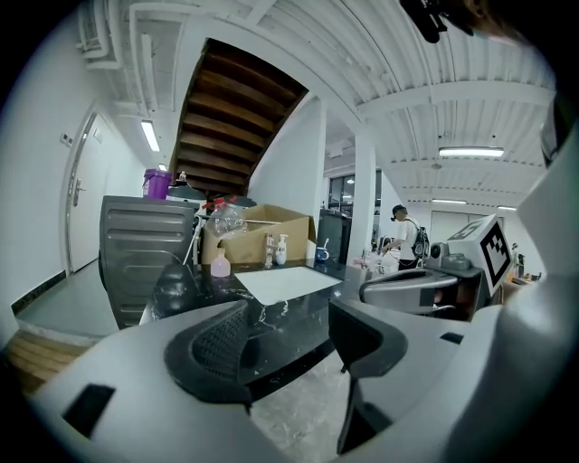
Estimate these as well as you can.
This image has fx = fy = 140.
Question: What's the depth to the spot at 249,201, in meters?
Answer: 1.76 m

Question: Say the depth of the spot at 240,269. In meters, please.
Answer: 0.62 m

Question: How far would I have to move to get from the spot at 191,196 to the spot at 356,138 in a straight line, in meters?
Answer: 2.49 m

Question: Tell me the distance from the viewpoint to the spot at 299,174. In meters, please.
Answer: 1.49 m

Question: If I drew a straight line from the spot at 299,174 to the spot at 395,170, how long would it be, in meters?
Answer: 3.02 m

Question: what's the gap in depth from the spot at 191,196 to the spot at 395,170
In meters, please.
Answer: 1.55 m

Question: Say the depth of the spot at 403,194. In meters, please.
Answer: 4.26 m

